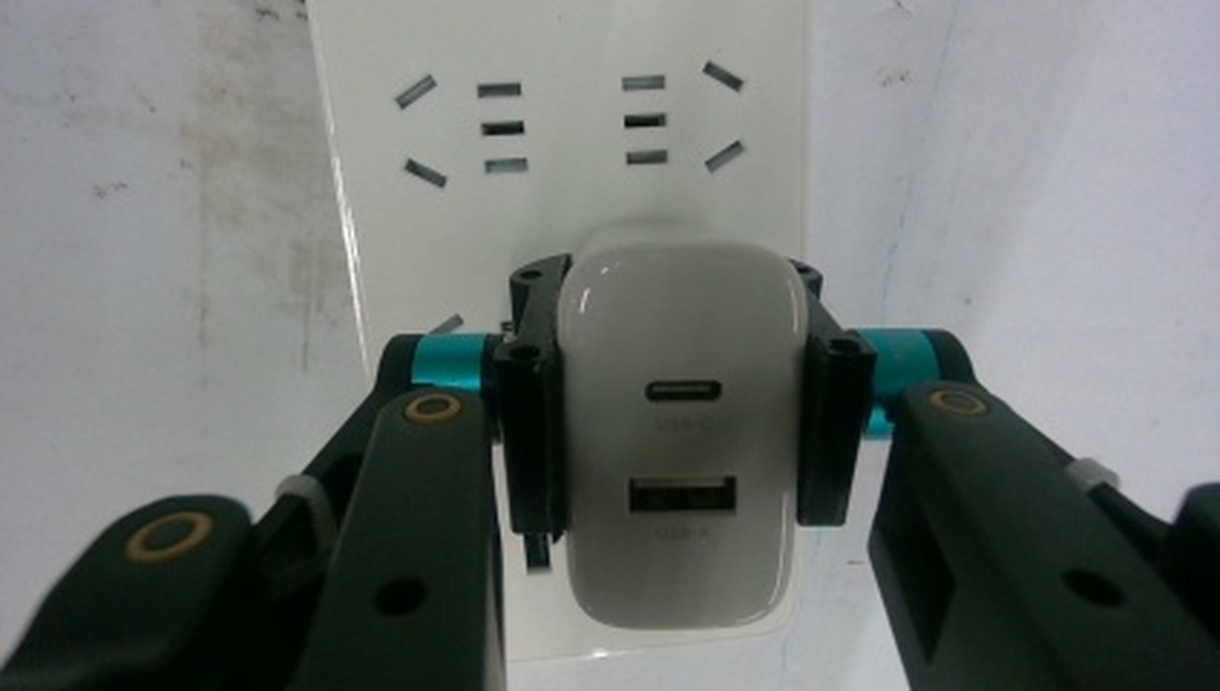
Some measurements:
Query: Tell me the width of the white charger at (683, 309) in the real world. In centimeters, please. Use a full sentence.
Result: The width of the white charger at (683, 309) is 3.4 centimeters.
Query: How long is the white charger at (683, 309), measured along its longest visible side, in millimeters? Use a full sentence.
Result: Physically, the white charger at (683, 309) is about 61 millimeters in length.
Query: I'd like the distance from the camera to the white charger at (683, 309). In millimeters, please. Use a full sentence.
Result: The z-distance from the camera to the white charger at (683, 309) is 88 millimeters.
